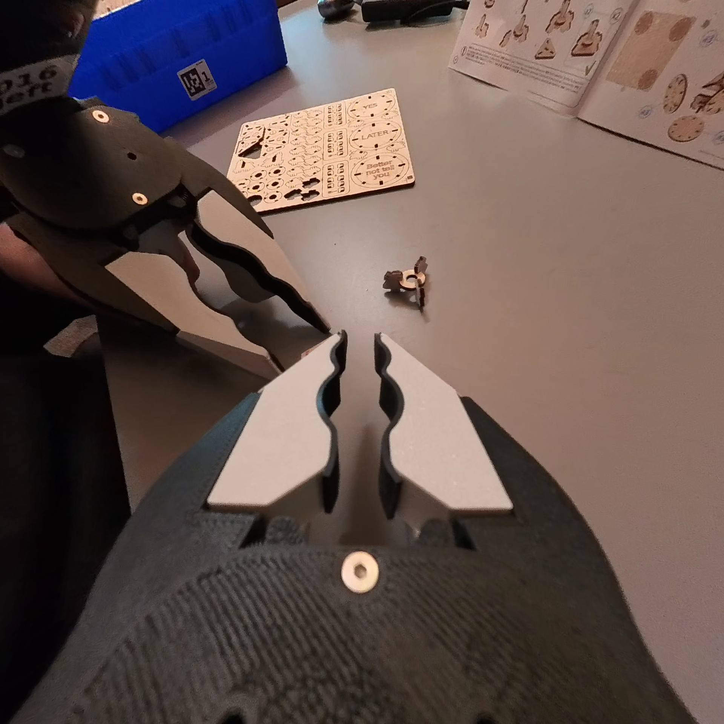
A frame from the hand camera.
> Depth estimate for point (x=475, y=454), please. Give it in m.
0.075 m
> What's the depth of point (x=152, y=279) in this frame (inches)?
5.7 in
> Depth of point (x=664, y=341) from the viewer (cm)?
16.5 cm
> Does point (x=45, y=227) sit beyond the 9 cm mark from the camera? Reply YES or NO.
YES
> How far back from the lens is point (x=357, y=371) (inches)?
7.4 in
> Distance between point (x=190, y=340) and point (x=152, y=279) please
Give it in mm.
33 mm
